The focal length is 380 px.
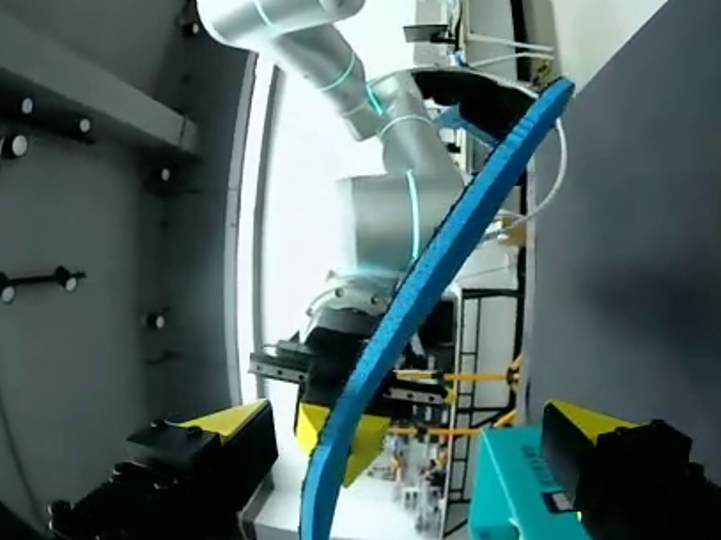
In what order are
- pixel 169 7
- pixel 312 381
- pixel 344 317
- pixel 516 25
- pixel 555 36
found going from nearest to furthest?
pixel 312 381, pixel 344 317, pixel 555 36, pixel 169 7, pixel 516 25

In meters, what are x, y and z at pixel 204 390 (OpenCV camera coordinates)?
(-1.514, 1.135, 3.235)

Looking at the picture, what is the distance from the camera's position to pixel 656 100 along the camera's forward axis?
325 millimetres

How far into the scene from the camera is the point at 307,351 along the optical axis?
25.0cm

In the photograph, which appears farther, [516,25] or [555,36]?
[516,25]

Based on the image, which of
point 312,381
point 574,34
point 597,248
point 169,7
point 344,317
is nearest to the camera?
point 312,381

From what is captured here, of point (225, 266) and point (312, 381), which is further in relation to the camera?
point (225, 266)

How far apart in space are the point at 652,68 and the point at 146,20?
344.3 cm

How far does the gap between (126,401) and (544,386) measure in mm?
3138

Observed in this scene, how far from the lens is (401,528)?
2.974 m

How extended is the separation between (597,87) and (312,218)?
303.7 cm

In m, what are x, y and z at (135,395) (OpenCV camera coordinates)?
(-1.981, 1.070, 2.690)

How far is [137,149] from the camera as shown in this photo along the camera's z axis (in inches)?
100.66

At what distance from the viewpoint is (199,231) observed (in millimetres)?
3136

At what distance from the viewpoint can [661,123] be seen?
323 millimetres

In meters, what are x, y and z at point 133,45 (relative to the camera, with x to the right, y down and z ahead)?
(-1.904, -1.766, 2.202)

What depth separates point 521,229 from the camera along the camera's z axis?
2.454 meters

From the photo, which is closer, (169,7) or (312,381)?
(312,381)

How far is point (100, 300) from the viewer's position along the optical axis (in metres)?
2.335

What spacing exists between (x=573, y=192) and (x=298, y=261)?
2984 millimetres

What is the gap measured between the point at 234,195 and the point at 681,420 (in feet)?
10.570

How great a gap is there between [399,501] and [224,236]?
3.105m

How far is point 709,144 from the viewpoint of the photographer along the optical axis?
0.785 ft
